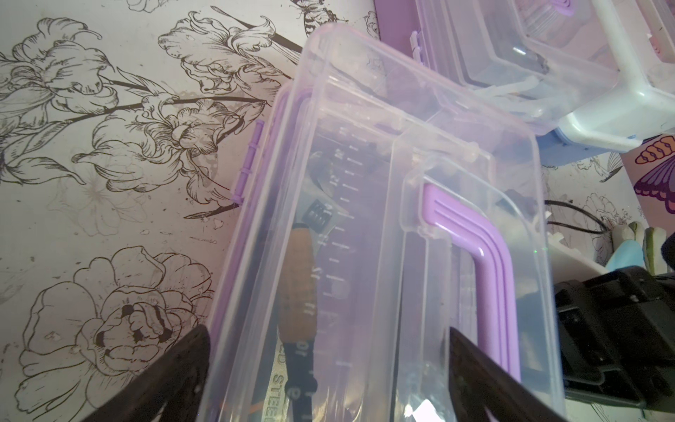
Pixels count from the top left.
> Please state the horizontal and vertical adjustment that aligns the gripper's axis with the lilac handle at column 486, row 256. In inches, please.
Shift it 3.0 inches right and 0.7 inches up.
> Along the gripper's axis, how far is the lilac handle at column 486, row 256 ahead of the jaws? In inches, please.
I'd say 1.1 inches.
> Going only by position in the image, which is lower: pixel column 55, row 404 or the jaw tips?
In the image, pixel column 55, row 404 appears lower than the jaw tips.
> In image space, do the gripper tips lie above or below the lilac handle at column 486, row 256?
The gripper tips appear below the lilac handle at column 486, row 256 in the picture.
